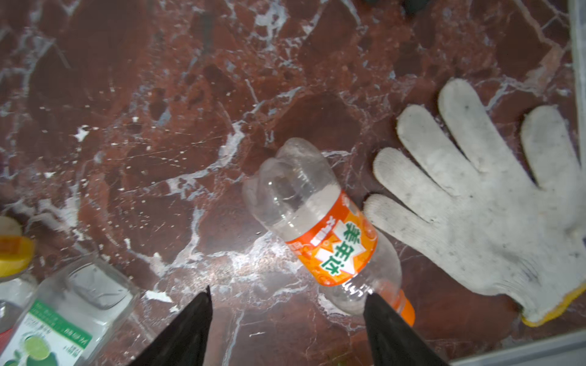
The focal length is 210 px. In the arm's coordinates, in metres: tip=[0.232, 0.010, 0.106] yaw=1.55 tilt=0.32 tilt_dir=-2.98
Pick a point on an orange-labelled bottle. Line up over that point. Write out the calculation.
Orange-labelled bottle: at (330, 244)
Going straight down, the gripper lands at: (287, 251)
Offset right in the image ≈ 0.028 m
Offset up in the image ≈ 0.010 m
Image right, in the arm's axes = (cos(yaw), sin(yaw)) = (cos(1.55), sin(1.55)) = (0.021, 1.000)
Image up, in the arm's axes = (-sin(yaw), cos(yaw)) = (-1.000, 0.021)
Move = offset right × image right + offset up × image up = 0.028 × (0.021, 1.000) + 0.010 × (-1.000, 0.021) = (-0.009, 0.028) m
Target = tip + move = (0.232, 0.010) + (-0.009, 0.028) = (0.223, 0.038) m
Length of the move = √((-0.009)² + 0.028²) = 0.029 m
Lined up before moving (within 0.02 m)? 0.029 ≥ 0.02, so no
